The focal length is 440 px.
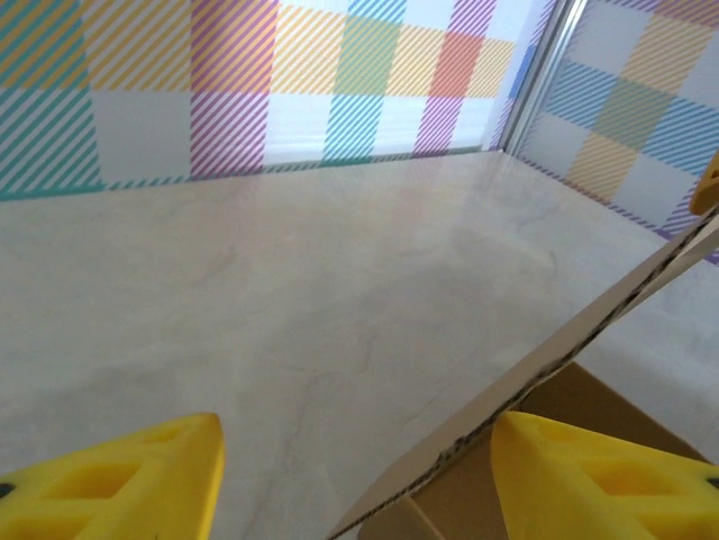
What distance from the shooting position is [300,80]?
494mm

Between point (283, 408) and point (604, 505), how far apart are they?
0.215m

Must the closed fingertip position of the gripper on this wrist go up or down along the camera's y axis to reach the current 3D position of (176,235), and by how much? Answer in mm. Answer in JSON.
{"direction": "up", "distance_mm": 65}

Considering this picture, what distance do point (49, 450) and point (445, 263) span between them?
0.332 m

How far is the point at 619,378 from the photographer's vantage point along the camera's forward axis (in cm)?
34.4

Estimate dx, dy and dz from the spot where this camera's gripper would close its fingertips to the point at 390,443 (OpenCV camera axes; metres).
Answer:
(0.021, 0.063, 0.159)

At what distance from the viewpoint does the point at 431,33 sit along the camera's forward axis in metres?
0.579

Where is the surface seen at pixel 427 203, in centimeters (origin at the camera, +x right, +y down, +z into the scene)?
(8.9, -8.2, 53.0)

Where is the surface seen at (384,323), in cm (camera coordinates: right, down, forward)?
(2.4, 3.9, 33.5)

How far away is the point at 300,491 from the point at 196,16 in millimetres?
398

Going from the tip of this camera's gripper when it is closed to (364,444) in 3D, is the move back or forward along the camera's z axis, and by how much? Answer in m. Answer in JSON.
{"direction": "forward", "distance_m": 0.155}

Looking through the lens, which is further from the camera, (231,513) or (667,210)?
(667,210)

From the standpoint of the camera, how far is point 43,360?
0.801 ft

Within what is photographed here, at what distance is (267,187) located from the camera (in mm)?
472

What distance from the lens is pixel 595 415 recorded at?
25.6cm

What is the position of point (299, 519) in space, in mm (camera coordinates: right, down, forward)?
(-25, 117, 208)

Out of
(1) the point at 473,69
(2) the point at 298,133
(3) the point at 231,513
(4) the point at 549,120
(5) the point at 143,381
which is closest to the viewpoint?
(3) the point at 231,513

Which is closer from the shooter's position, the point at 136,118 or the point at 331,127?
the point at 136,118

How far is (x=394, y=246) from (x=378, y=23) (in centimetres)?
28.3

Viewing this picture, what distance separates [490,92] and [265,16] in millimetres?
438

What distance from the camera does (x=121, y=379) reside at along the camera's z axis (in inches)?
9.68

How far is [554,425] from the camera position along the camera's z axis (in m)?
0.082

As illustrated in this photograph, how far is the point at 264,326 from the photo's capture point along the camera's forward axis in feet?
1.000

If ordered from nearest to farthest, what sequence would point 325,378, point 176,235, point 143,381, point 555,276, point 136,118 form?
point 143,381 < point 325,378 < point 176,235 < point 136,118 < point 555,276

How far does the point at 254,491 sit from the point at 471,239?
350mm

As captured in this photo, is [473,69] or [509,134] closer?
[473,69]

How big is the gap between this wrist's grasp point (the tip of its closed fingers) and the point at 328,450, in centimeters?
16.0
